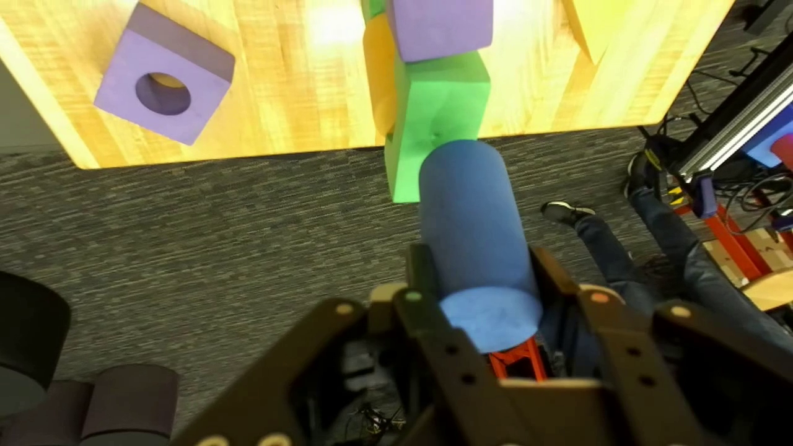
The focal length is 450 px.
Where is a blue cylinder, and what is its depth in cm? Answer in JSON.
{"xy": [473, 210], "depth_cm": 17.0}
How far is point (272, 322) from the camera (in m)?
3.054
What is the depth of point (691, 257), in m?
1.956
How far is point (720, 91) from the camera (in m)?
1.816
